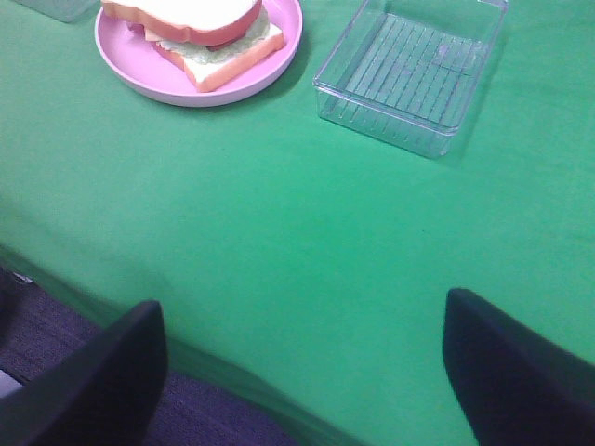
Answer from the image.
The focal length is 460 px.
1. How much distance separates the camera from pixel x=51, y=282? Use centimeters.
~38.1cm.
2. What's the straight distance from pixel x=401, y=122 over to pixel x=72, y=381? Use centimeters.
~36.2cm.
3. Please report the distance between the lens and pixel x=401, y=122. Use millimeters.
~403mm.
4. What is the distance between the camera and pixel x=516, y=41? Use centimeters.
~50.0cm.
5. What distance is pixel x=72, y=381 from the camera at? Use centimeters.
~8.0cm.
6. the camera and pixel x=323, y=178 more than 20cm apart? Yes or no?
Yes.
